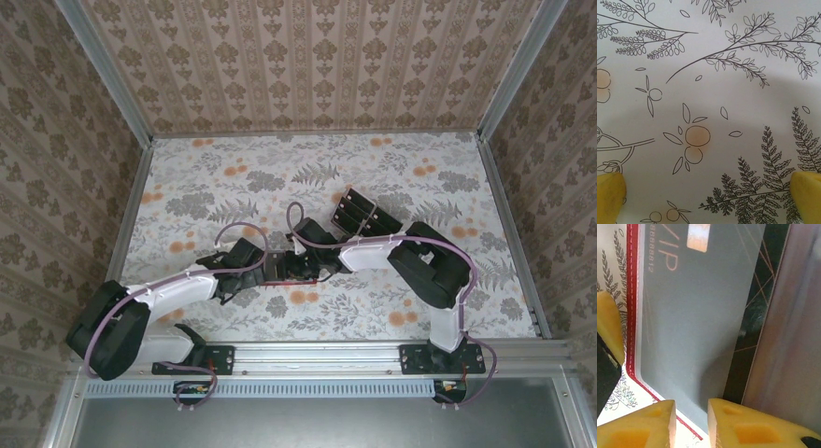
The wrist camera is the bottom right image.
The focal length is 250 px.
vertical error from the gripper's centerline to the black credit card located at (693, 309), wrist view	Up: 0.03 m.
gripper move toward the red card holder located at (634, 258)	Left: 0.03 m, up: 0.05 m and forward: 0.05 m.
the black credit card located at (693, 309) distance along gripper axis	0.02 m.
